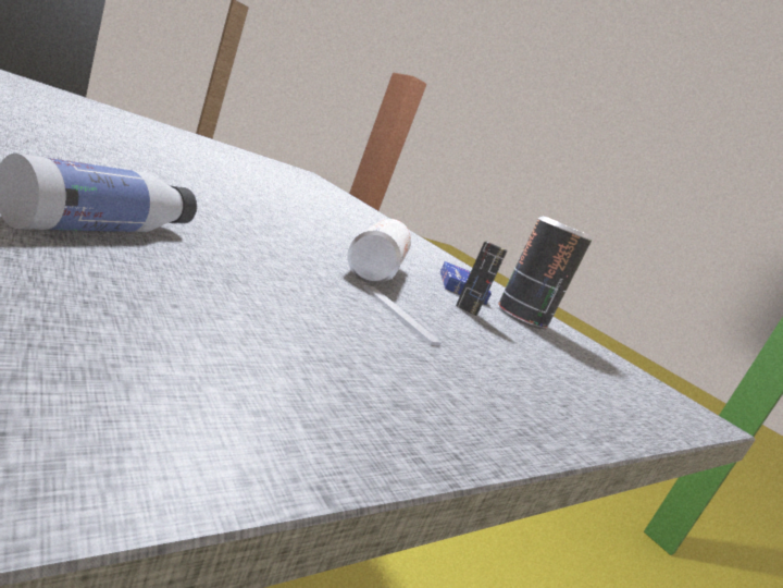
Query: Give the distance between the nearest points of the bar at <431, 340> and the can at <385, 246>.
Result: 0.5 inches.
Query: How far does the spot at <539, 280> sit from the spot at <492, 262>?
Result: 3.2 inches.
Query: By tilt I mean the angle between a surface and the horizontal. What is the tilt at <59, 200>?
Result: 81 deg.
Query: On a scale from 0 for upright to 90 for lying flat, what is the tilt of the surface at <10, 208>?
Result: 0 deg.
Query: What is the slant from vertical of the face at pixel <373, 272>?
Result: 0 deg.
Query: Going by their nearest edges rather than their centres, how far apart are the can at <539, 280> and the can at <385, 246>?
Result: 5.0 inches.
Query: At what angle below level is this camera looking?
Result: 15 deg.
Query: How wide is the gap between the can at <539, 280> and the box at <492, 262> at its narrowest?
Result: 2.5 inches.
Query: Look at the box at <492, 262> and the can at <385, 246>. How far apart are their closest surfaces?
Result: 2.8 inches.
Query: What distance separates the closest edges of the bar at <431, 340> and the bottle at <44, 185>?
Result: 6.2 inches.
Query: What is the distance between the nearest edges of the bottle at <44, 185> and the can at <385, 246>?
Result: 5.6 inches.
